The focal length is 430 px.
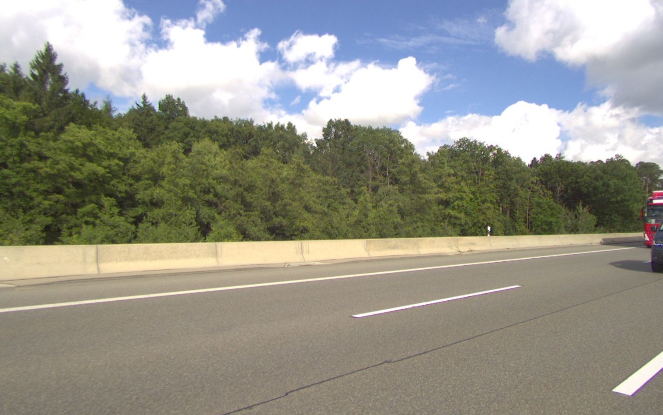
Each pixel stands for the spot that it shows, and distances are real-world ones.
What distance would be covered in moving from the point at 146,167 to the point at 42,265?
35612 millimetres

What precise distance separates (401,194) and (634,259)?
1723 inches

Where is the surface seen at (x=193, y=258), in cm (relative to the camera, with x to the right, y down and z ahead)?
(-421, 149, 1302)

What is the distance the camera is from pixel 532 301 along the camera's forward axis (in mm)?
8508

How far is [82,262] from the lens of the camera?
10.9 metres

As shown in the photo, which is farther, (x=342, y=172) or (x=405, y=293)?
(x=342, y=172)

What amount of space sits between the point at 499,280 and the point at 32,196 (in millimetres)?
35430

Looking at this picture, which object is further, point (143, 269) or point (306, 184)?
point (306, 184)

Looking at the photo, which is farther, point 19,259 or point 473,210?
point 473,210

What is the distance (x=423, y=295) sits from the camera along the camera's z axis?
902 cm

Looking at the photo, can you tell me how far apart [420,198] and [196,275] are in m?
54.9

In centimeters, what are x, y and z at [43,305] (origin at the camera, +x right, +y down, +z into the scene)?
(-497, 163, 722)

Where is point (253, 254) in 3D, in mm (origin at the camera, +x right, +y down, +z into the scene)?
(-2649, 1530, 14521)

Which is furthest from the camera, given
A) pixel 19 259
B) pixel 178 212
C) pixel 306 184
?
pixel 306 184

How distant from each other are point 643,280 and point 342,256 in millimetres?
9444

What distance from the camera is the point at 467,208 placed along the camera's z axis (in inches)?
3142

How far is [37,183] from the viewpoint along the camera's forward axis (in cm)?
3164

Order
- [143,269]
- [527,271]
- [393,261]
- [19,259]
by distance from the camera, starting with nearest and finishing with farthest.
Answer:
[19,259] → [143,269] → [527,271] → [393,261]

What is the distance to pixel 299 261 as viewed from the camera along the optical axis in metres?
15.5

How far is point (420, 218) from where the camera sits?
64048 mm

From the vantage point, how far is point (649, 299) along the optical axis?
901 cm

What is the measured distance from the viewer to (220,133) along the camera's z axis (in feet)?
220

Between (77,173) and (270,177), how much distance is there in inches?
653
